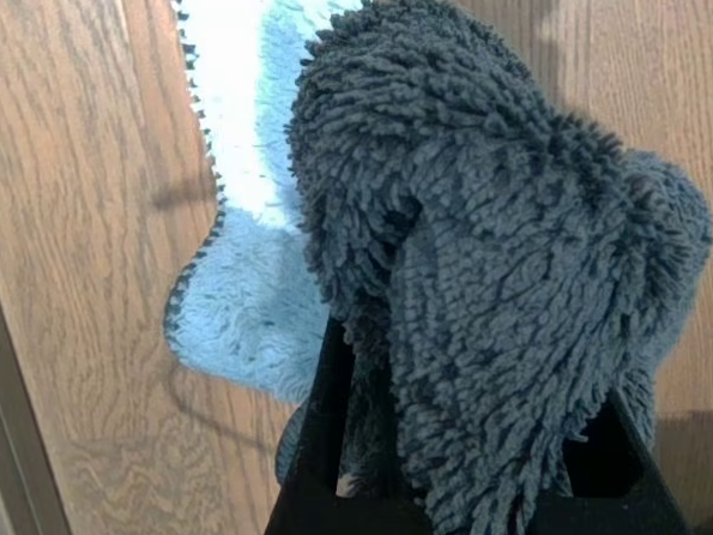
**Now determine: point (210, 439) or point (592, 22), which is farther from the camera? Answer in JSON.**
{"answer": "point (210, 439)"}

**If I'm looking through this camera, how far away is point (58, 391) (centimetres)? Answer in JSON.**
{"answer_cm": 53.3}

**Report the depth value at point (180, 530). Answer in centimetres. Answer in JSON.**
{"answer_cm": 57.6}

